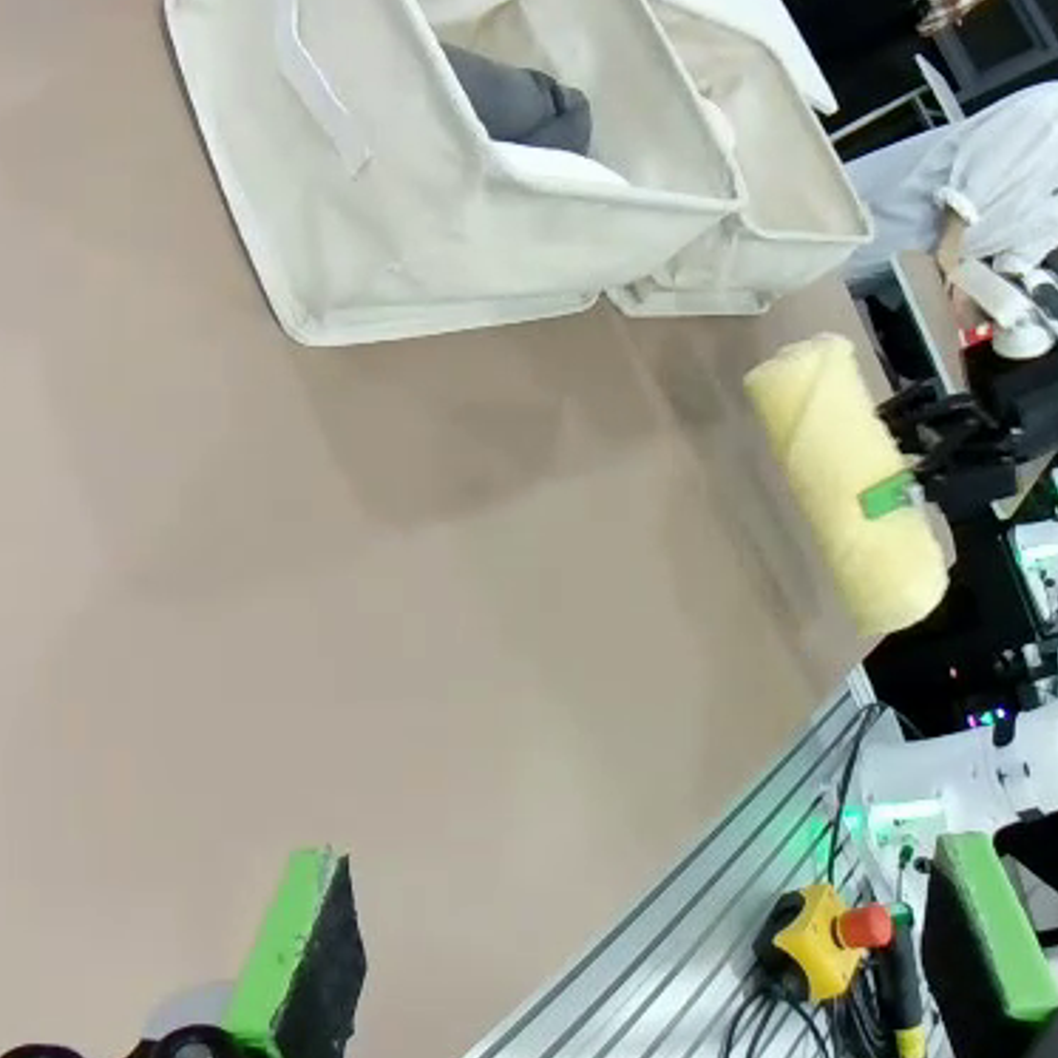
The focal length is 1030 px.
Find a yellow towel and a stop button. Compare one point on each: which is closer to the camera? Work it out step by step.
Yellow towel: pixel (846, 486), depth: about 69.4 cm
Stop button: pixel (815, 937), depth: about 82.6 cm
Compare the depths: 69.4 < 82.6
Closer: yellow towel
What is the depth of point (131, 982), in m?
0.29
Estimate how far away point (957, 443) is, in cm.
68.7
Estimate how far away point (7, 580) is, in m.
0.30
